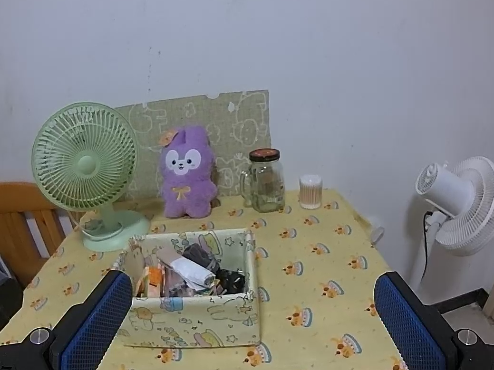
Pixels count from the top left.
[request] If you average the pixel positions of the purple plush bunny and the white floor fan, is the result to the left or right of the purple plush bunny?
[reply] right
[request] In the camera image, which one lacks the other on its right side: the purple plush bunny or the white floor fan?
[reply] the white floor fan
